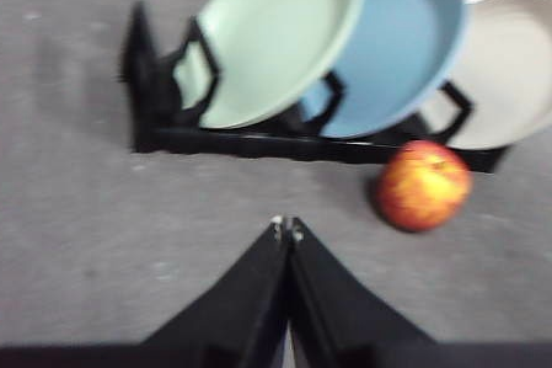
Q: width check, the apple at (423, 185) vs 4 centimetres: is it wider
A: yes
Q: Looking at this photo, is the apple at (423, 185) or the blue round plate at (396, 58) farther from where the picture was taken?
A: Farther: the blue round plate
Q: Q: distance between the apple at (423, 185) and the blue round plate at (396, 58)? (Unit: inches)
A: About 5.2 inches.
